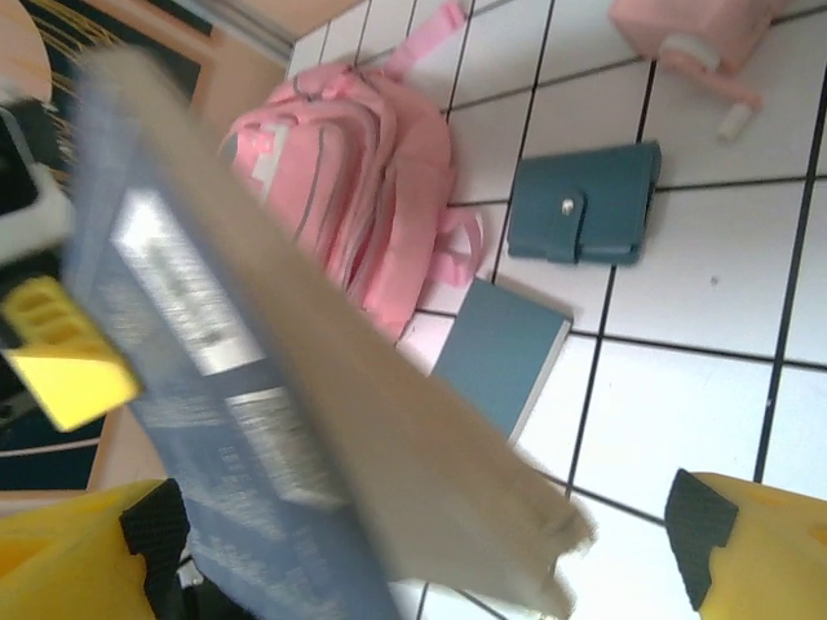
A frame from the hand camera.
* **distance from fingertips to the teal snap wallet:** 295 mm
